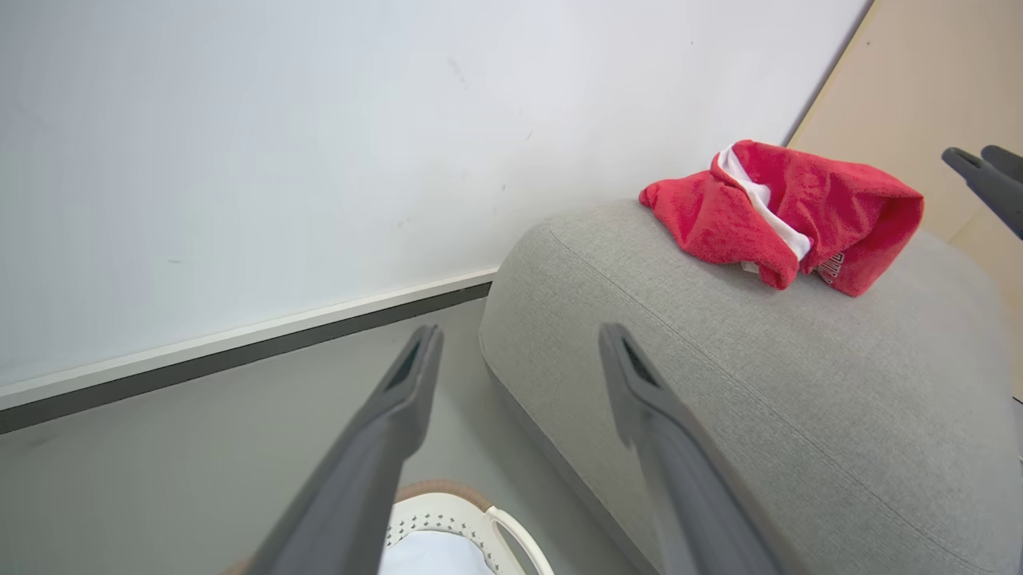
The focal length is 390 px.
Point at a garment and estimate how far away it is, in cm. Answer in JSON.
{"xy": [786, 210], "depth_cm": 38.2}
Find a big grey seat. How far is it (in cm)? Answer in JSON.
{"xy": [843, 390], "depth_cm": 32.7}
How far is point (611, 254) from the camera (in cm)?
44.0
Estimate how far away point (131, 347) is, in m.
0.481
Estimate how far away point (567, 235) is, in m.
0.470
